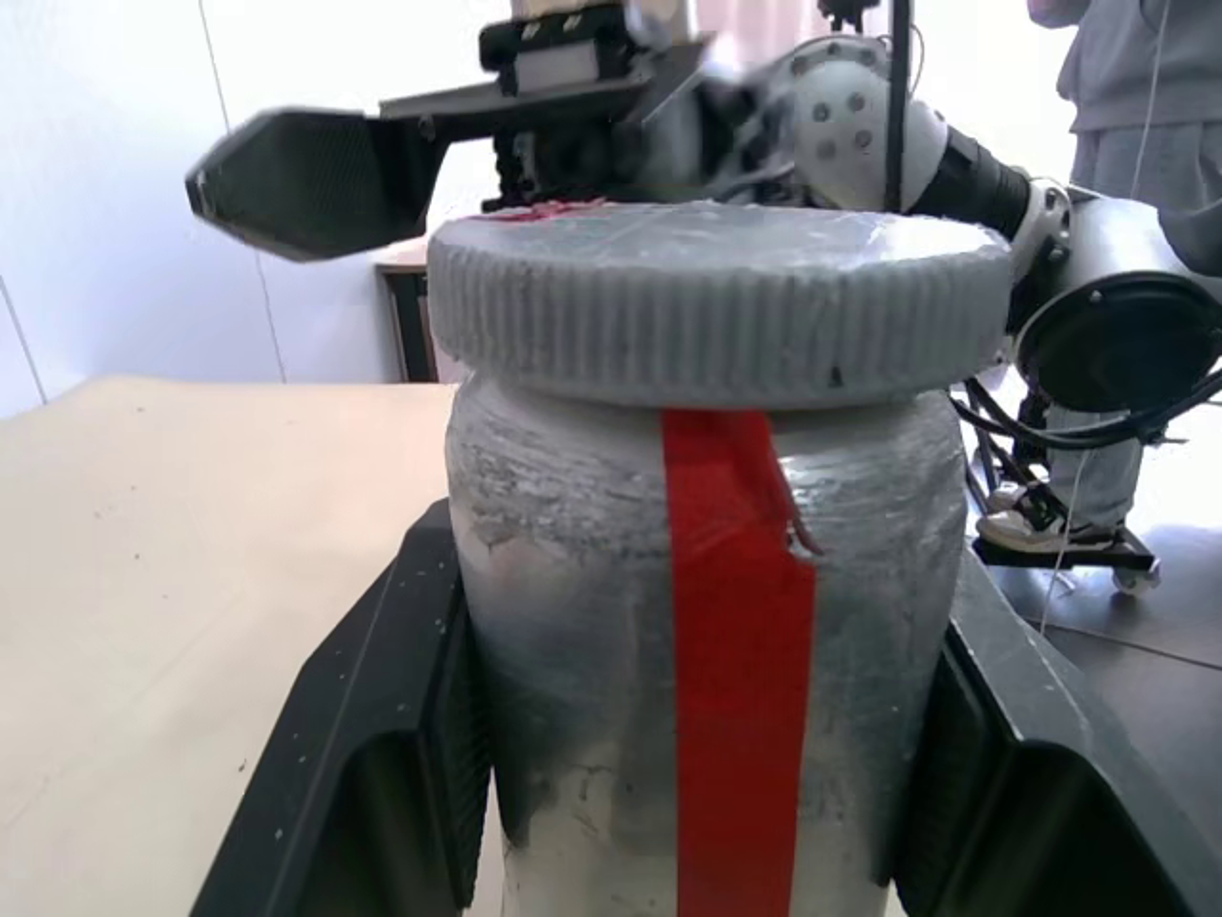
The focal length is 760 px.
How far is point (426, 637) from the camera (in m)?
0.06
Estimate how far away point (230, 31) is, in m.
0.84
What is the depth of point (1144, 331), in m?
0.27
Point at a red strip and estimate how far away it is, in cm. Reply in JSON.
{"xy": [745, 593], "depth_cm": 5.6}
